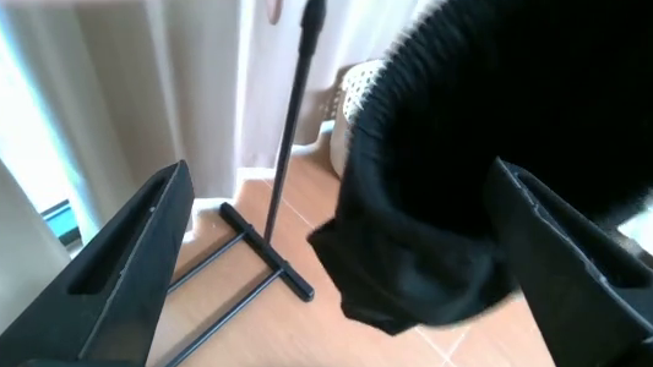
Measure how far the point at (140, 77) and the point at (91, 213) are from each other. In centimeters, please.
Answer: 33.6 centimeters
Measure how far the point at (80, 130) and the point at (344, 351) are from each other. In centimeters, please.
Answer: 86.2 centimeters
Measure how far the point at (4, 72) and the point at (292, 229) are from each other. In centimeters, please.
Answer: 90.0 centimeters
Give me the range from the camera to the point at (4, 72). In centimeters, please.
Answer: 53.9 centimeters
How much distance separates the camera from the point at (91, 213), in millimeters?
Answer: 836 millimeters
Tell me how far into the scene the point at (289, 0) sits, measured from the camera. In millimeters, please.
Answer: 875 millimeters
